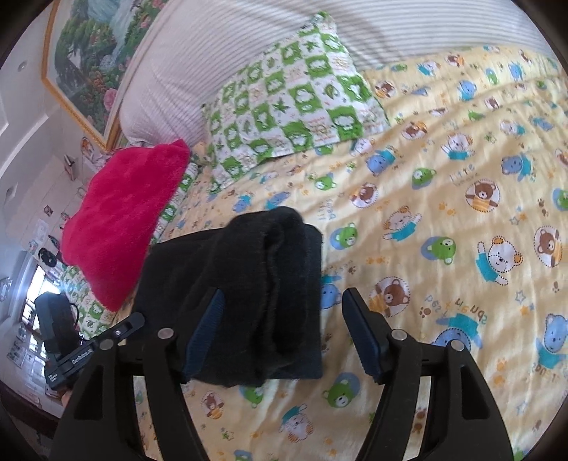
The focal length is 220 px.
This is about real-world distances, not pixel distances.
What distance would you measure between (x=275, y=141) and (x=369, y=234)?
0.21m

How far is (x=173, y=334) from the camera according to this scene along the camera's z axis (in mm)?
70

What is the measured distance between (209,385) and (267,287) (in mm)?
147

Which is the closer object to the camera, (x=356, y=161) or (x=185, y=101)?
(x=356, y=161)

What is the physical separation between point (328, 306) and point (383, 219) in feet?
0.29

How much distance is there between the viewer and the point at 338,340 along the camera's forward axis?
143 millimetres

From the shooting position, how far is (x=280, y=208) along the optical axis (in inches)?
5.63

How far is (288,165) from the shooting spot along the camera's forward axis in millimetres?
307

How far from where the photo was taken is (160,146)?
0.46 meters

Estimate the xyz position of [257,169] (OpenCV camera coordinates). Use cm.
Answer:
(-4.3, -10.9, 35.8)

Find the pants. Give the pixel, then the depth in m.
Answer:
(256, 283), 0.120 m

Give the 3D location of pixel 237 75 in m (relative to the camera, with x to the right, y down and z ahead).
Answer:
(-0.086, -0.304, 0.331)

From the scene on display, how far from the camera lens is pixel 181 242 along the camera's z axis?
0.21 meters

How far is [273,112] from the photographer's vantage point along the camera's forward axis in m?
0.28

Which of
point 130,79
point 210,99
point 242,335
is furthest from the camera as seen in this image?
point 130,79

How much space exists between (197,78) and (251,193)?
322mm

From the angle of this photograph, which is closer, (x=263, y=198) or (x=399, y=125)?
(x=399, y=125)

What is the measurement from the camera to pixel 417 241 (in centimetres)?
13.9
